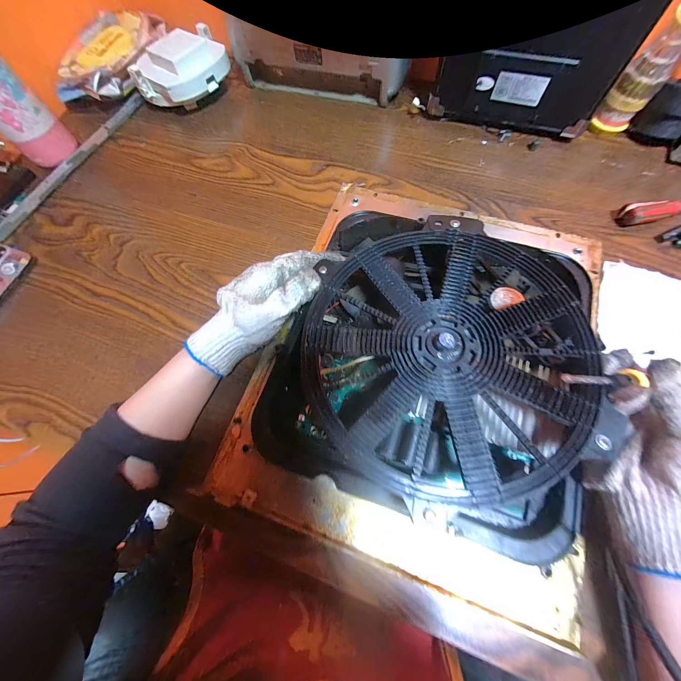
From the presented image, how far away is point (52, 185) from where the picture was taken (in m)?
0.397

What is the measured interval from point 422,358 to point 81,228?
18.10 inches

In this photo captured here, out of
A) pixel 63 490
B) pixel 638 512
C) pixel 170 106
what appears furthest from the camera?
pixel 170 106

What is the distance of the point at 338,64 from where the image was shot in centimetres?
40.9

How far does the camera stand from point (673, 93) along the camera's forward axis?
1.156 ft

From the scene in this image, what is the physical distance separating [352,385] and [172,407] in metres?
0.167

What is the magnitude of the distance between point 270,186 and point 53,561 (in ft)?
1.440

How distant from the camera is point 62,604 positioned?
215 mm

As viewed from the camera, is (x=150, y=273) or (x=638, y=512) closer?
(x=638, y=512)

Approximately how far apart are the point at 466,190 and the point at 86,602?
0.567 m

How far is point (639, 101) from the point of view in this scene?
363mm

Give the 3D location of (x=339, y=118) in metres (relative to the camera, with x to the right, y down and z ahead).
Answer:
(-0.001, -0.340, 0.441)

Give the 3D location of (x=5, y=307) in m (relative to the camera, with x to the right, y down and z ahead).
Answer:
(-0.398, -0.039, 0.342)

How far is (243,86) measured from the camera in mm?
474

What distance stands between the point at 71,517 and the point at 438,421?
0.309 meters

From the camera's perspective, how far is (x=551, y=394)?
22.0 cm

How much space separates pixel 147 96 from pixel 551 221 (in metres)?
0.597

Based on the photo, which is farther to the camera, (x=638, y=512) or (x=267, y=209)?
(x=267, y=209)

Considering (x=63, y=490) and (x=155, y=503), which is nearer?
(x=63, y=490)

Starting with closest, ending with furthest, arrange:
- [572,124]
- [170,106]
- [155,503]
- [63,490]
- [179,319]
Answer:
[63,490]
[155,503]
[179,319]
[572,124]
[170,106]

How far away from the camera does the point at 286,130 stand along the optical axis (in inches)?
17.29

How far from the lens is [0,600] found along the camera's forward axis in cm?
19.4

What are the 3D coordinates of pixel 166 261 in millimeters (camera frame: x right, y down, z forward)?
(-219, -100, 362)
